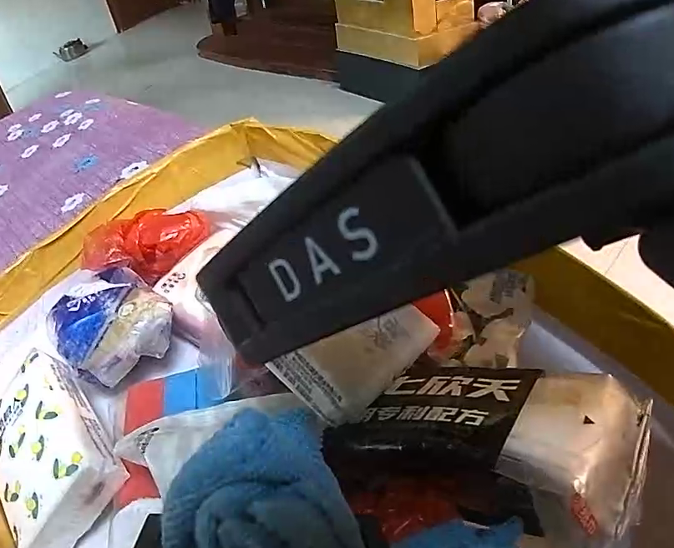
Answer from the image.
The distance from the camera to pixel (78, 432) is 0.160 m.
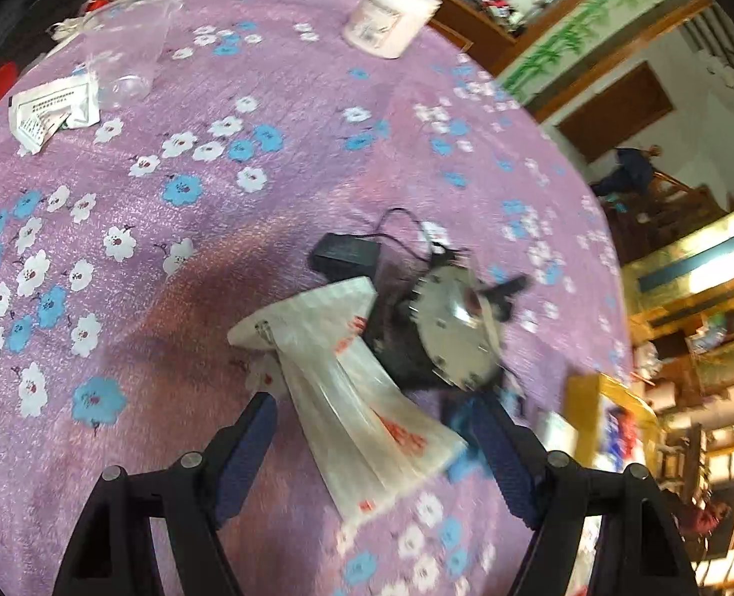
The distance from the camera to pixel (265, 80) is 0.206 m.
